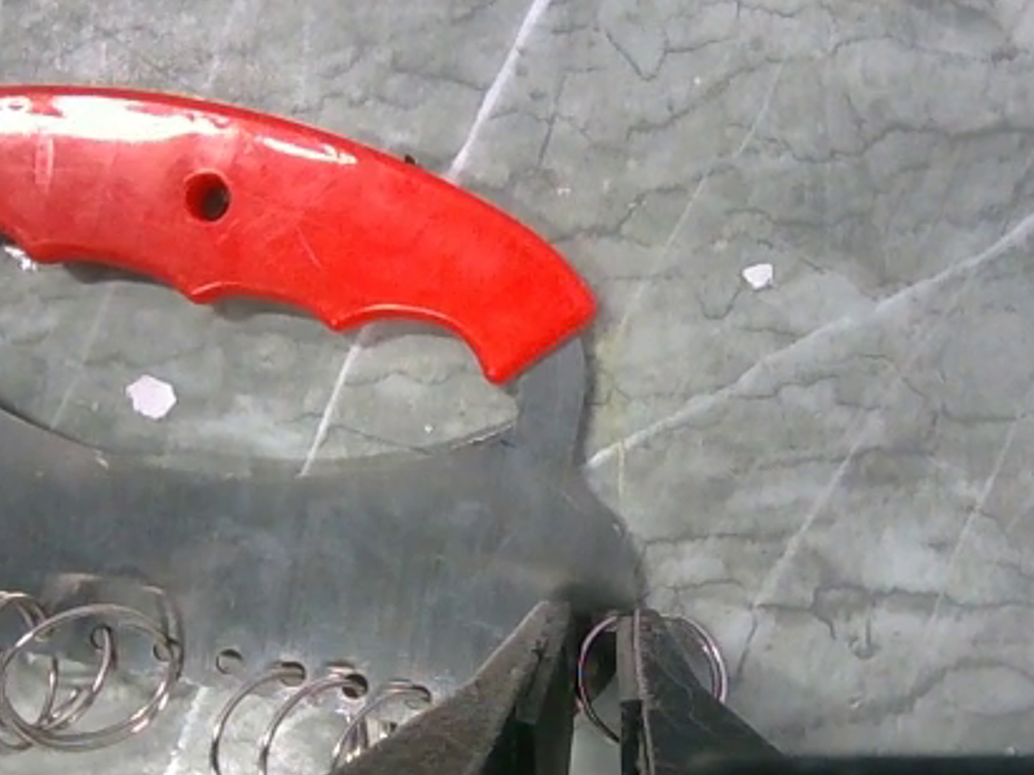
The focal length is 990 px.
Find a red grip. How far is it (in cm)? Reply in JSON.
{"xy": [210, 200], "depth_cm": 15.0}
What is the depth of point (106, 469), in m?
0.16
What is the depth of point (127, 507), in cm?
15.8
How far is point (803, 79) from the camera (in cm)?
14.9
